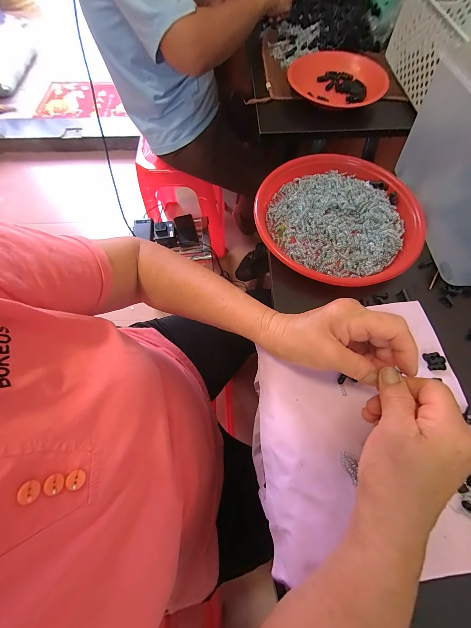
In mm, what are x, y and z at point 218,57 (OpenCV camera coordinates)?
(-36, -536, 486)

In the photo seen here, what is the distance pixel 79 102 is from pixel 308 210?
234.3 centimetres

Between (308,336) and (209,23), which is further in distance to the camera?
(209,23)

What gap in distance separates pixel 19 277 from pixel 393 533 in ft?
1.048

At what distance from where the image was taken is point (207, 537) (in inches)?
12.87

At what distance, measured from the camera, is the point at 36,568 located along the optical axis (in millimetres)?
136

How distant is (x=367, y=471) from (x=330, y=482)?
78 millimetres

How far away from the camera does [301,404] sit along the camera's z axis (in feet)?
0.864

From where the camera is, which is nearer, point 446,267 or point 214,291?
point 214,291

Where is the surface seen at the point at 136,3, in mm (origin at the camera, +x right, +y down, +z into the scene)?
(-181, -568, 426)

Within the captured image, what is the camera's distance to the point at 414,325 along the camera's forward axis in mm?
291

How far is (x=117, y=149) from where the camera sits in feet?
4.969

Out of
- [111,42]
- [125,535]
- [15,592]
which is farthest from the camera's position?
[111,42]

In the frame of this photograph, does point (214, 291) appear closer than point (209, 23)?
Yes

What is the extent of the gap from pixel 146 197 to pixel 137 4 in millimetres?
559

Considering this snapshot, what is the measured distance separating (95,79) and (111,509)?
2804mm

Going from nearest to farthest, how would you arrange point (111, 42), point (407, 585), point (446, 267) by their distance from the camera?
point (407, 585) → point (446, 267) → point (111, 42)

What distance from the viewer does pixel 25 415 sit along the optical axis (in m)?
0.158

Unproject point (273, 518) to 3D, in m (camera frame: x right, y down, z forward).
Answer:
(0.039, 0.210, 0.238)

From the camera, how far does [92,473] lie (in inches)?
6.93

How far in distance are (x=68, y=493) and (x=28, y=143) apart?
2208mm

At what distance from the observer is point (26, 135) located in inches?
61.75

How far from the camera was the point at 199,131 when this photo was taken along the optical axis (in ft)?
2.366
